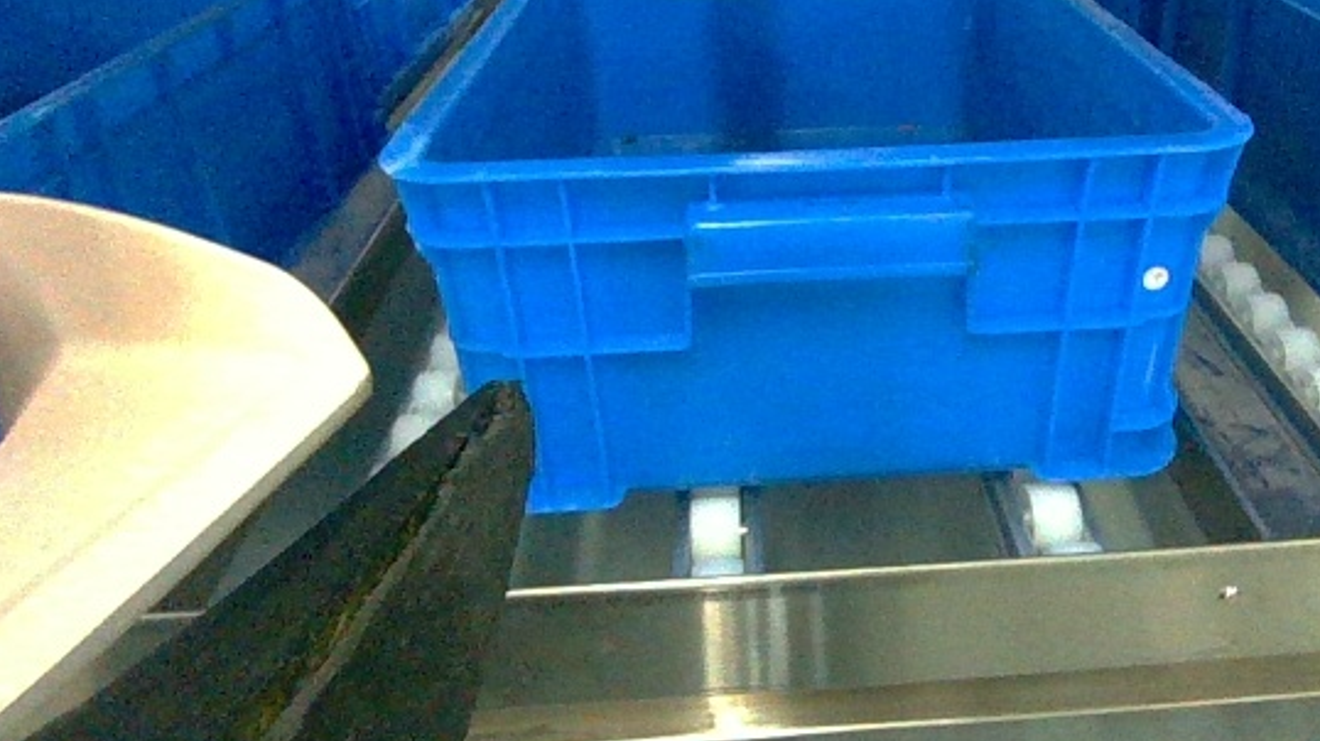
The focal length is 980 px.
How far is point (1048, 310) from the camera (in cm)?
39.7
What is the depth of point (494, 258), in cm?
36.4
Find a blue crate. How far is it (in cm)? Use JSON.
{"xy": [793, 204], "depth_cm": 35.6}
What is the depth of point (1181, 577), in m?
0.39
